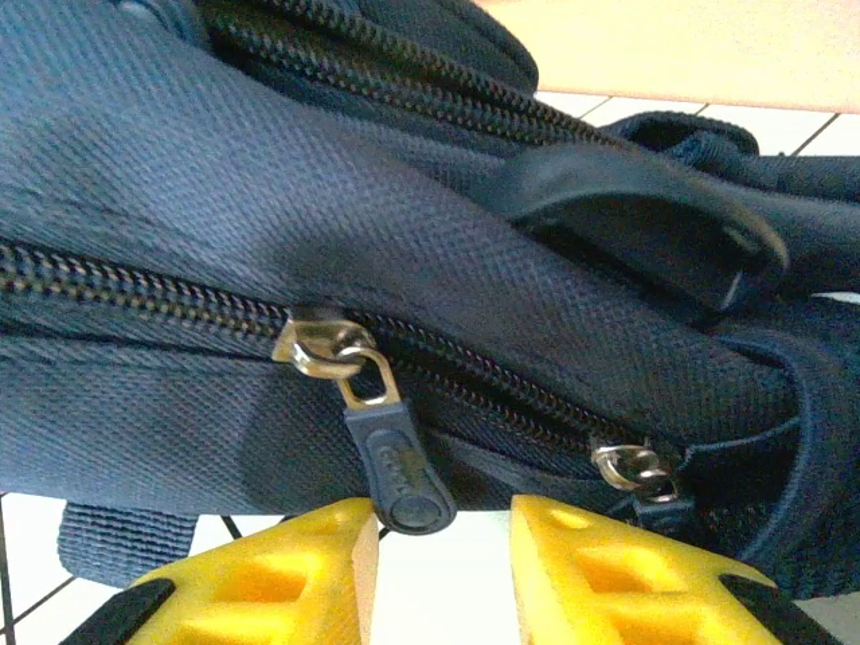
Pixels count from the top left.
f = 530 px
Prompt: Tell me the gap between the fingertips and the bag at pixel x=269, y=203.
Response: 2.4 inches

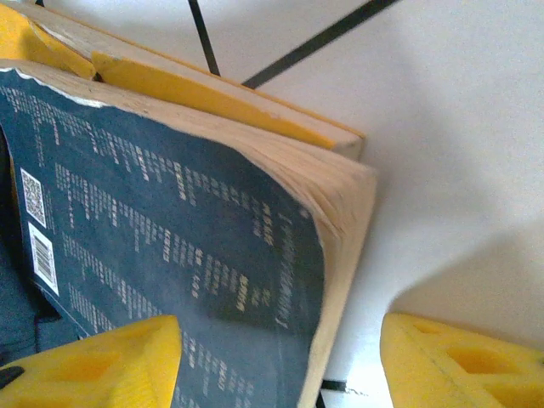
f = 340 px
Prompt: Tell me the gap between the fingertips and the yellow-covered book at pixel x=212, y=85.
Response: 3.0 inches

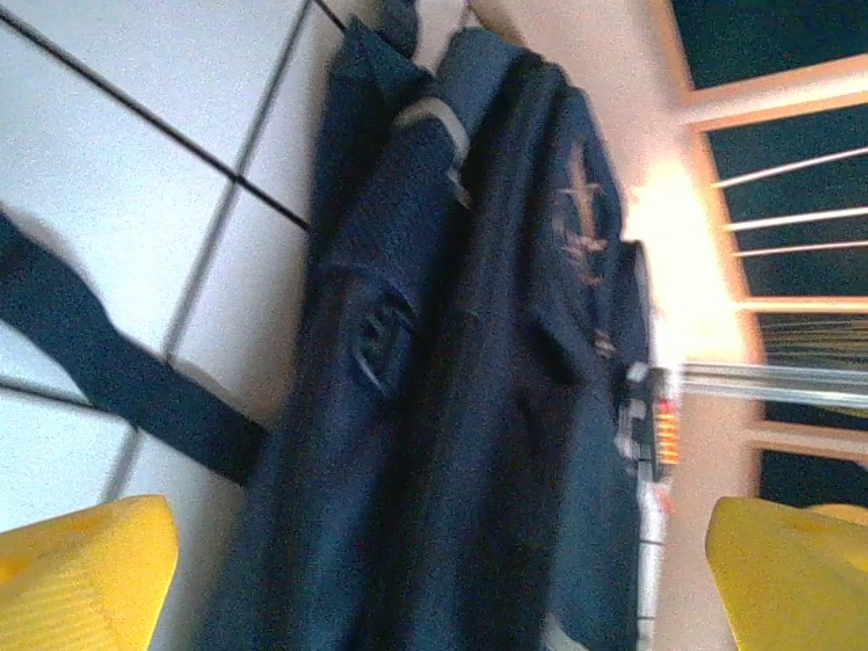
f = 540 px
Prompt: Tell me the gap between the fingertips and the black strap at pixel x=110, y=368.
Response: 5.5 inches

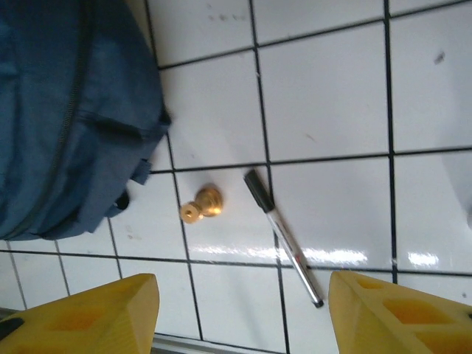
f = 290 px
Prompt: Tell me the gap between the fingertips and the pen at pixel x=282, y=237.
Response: 7.1 inches

